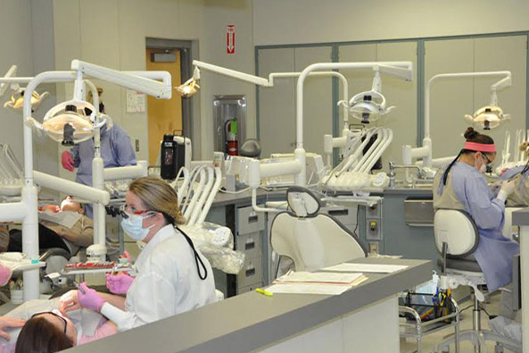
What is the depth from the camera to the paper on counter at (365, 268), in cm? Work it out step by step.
Edges: (328, 266), (404, 269)
Actual span parallel to the image plane ≈ 28.8 cm
Span in pixels = √((404 - 328)² + (269 - 266)²) = 76 px
Focal length ≈ 920 px
Distance from the camera = focal length · actual span / span in pixels = 920 · 28.8 / 76 = 348.6 cm
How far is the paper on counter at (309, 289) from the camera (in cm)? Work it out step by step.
Edges: (267, 287), (348, 289)
Actual span parallel to the image plane ≈ 27.0 cm
Span in pixels = √((348 - 267)² + (289 - 287)²) = 81 px
Distance from the camera = focal length · actual span / span in pixels = 920 · 27.0 / 81 = 306.7 cm
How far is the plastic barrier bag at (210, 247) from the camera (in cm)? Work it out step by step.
Edges: (197, 224), (238, 274)
Actual span parallel to the image plane ≈ 33.3 cm
Span in pixels = √((238 - 197)² + (274 - 224)²) = 65 px
Distance from the camera = focal length · actual span / span in pixels = 920 · 33.3 / 65 = 471.3 cm
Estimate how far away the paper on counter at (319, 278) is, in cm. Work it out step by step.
Edges: (280, 276), (365, 279)
Actual span parallel to the image plane ≈ 30.2 cm
Span in pixels = √((365 - 280)² + (279 - 276)²) = 85 px
Distance from the camera = focal length · actual span / span in pixels = 920 · 30.2 / 85 = 326.9 cm
